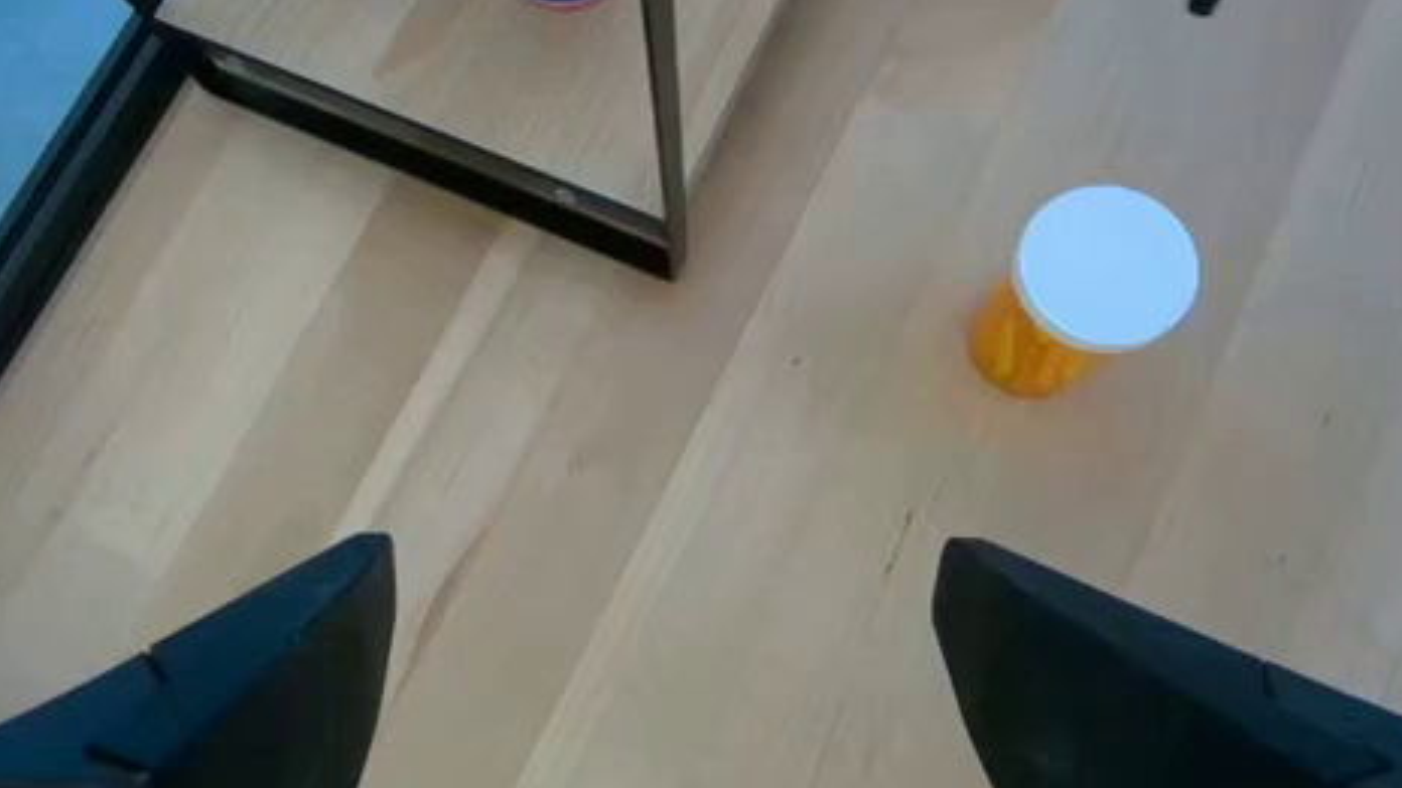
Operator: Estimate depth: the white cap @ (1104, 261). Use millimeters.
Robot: The depth is 259 mm.
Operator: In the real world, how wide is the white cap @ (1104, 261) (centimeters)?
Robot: Around 4.6 cm across.
